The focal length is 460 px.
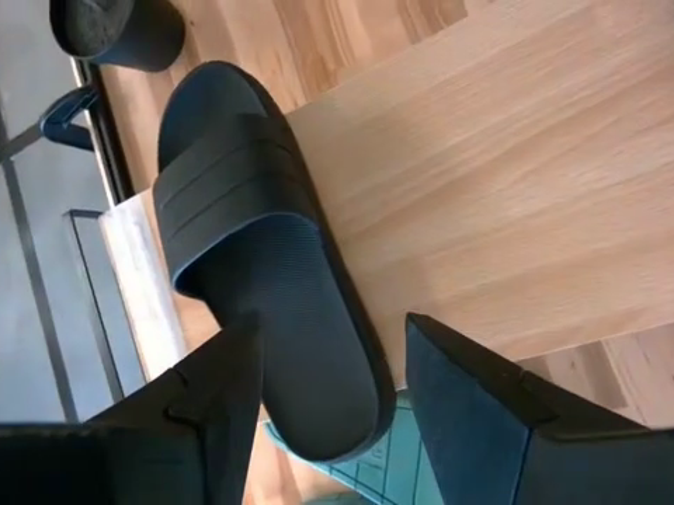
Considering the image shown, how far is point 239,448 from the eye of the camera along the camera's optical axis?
3.03 inches

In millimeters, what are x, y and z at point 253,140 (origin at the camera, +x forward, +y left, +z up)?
(268, 50, 66)

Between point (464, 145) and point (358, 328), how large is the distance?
0.125 m

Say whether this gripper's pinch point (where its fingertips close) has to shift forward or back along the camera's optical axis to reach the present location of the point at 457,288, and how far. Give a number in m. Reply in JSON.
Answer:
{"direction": "forward", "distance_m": 0.169}

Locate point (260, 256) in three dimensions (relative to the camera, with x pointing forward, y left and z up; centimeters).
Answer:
(28.7, 4.9, -0.2)

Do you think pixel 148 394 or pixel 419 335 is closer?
pixel 148 394

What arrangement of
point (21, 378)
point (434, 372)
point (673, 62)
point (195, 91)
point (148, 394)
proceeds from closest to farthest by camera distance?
point (148, 394) < point (434, 372) < point (673, 62) < point (195, 91) < point (21, 378)

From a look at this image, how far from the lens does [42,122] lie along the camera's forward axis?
1.776ft

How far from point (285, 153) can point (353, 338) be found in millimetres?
119

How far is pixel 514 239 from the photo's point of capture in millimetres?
267

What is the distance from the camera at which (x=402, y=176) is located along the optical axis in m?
0.290

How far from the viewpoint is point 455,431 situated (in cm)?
8.0

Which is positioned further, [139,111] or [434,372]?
[139,111]

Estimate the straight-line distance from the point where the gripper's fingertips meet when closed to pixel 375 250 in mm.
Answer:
188

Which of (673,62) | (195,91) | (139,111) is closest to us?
(673,62)

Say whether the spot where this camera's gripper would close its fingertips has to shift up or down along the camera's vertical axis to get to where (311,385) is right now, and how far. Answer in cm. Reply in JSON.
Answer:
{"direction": "down", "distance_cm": 6.1}

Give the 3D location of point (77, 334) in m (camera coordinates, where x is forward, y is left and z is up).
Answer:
(1.771, 1.062, -0.337)

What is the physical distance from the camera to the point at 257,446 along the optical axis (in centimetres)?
48.5

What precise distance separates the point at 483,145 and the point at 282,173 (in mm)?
118

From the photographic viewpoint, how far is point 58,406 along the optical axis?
1.819 metres

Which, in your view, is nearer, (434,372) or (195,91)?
(434,372)

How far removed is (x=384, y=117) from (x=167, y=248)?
0.159m

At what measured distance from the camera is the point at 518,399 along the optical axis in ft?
0.223

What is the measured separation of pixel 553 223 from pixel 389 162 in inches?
3.98

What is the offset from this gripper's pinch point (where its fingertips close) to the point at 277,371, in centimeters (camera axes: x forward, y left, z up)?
(17.5, 3.9, -5.5)

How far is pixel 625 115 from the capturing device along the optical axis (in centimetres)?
24.9

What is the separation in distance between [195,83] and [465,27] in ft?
0.577
